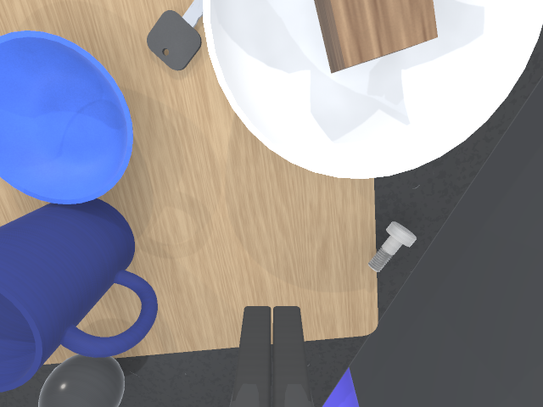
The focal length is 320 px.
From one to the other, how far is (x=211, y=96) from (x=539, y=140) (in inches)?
24.27

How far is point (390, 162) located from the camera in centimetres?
16.2

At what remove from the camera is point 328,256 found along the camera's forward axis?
233mm

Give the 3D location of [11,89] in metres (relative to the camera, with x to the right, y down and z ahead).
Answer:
(-0.155, -0.068, 0.189)

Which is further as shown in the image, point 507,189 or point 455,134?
point 507,189

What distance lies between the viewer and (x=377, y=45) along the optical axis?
14.4 cm

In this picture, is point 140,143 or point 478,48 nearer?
point 478,48

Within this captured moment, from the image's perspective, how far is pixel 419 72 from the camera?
0.182 m

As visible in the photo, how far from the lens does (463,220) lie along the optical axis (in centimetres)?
65.1

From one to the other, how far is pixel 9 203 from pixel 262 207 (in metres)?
0.180

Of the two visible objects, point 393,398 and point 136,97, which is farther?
point 393,398

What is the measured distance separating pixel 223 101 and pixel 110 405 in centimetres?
23.3

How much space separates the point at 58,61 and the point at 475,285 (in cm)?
65.2

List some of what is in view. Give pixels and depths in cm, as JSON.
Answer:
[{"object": "block", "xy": [372, 28], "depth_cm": 14.2}, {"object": "bowl", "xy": [372, 97], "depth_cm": 19.1}, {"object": "mug", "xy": [64, 285], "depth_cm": 15.9}, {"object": "key", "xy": [176, 36], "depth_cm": 18.5}, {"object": "bolt", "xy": [392, 245], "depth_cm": 21.4}, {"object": "ball", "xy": [84, 383], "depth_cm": 22.5}]

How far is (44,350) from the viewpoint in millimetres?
145

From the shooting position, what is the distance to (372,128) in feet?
0.607

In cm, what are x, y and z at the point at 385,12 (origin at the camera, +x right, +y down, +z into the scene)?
(5.0, -8.4, 14.0)

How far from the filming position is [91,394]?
0.224 m
